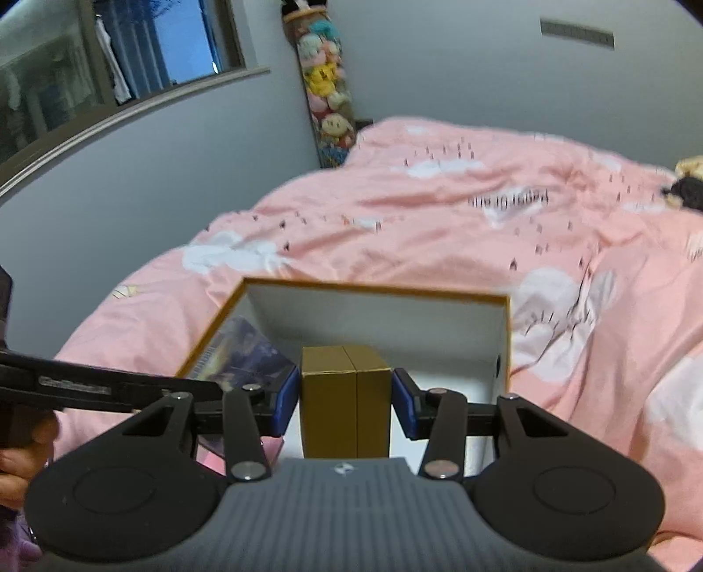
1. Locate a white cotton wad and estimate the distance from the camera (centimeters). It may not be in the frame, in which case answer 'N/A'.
N/A
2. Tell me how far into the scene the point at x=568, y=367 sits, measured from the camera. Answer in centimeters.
32.3
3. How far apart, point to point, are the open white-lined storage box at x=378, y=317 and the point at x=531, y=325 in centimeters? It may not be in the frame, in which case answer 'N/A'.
19.5
